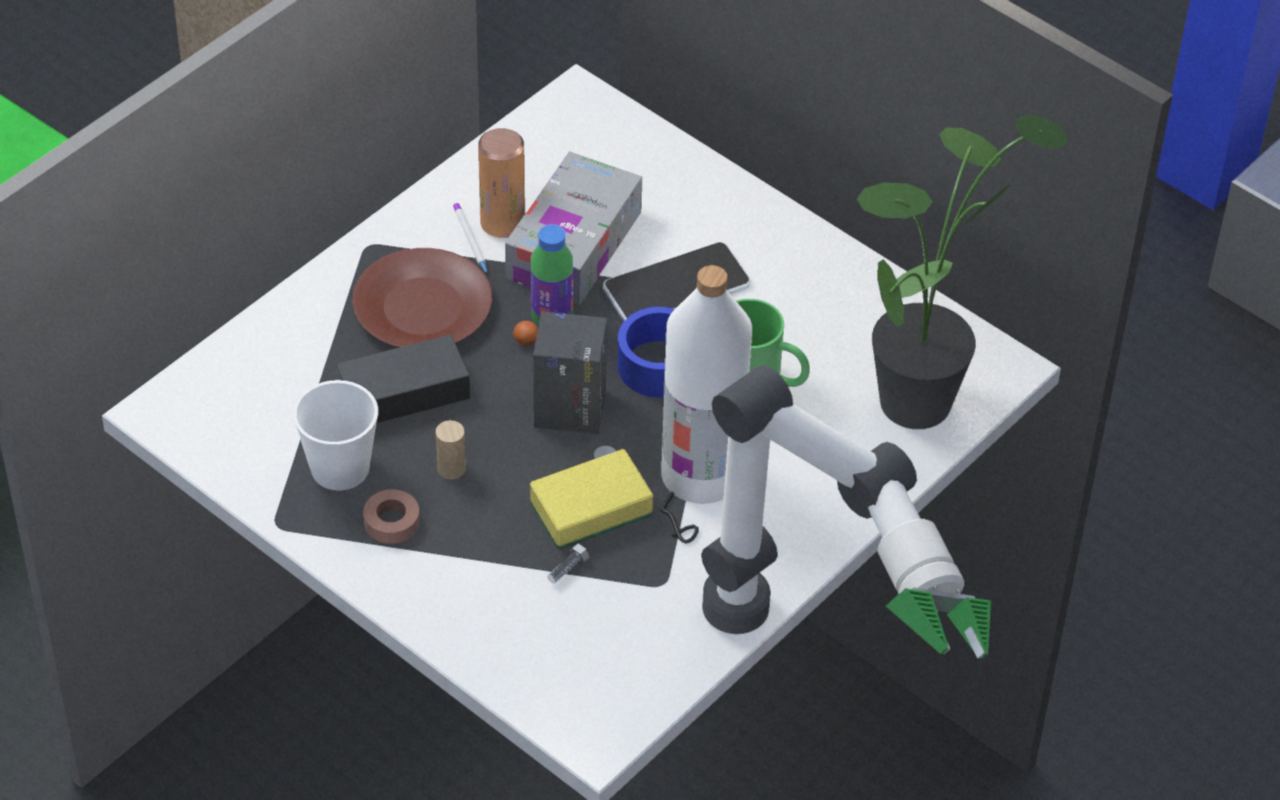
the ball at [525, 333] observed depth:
3.5 m.
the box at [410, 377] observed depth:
3.4 m.
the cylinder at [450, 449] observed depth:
3.3 m.
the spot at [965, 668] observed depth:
4.1 m.
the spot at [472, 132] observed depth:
4.0 m.
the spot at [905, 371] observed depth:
3.3 m.
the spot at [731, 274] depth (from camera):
3.5 m.
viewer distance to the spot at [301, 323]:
3.5 m.
